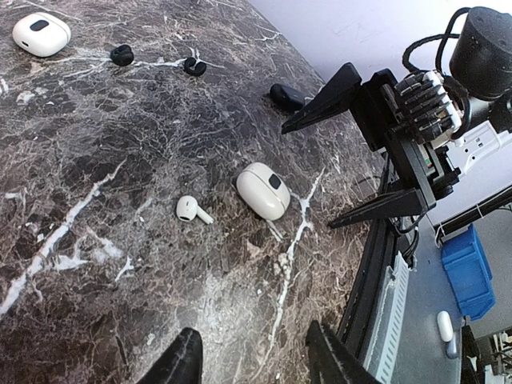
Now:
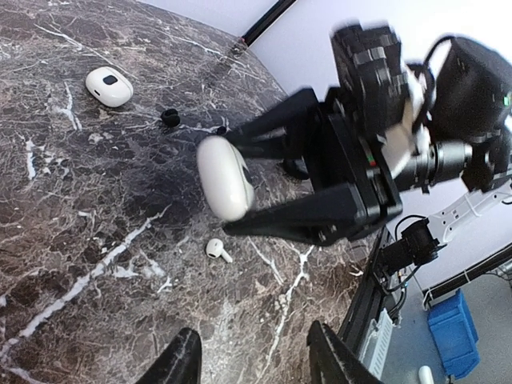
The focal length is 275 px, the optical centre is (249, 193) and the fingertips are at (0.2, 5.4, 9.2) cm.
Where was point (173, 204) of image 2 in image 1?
[128, 159]
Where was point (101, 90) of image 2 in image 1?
[29, 40]
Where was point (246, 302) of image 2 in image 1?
[236, 271]
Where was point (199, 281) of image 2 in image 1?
[171, 255]
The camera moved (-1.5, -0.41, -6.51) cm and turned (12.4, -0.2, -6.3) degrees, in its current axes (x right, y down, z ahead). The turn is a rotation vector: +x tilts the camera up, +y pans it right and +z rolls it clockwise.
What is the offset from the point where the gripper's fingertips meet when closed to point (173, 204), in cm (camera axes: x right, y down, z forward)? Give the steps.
In image 1: (128, 159)
Lens distortion: too large to triangulate
Depth ~ 25.9 cm
Right of the camera ~ -7.4 cm
Down from the camera ~ 1.1 cm
From the fingertips = (right, down, depth) - fingertips = (-7.4, 1.1, 25.9) - (0.2, 5.4, 9.2) = (-7.6, -4.3, 16.7) cm
Between the fingers? no
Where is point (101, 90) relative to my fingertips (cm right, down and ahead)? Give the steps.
In image 1: (29, 40)
Lens distortion: too large to triangulate
Depth ~ 24.1 cm
Right of the camera ~ -15.3 cm
Down from the camera ~ -10.5 cm
From the fingertips = (right, down, depth) - fingertips = (-15.3, -10.5, 24.1) - (0.2, 5.4, 9.2) = (-15.5, -15.9, 14.9) cm
Between the fingers? no
